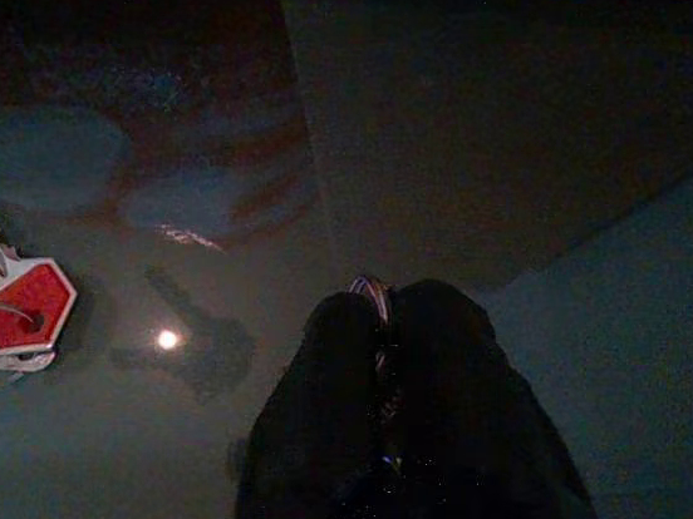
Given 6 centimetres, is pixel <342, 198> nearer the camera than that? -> No.
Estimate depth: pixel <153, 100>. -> Around 14.7 centimetres.
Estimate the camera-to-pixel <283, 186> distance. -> Around 14.0 centimetres.
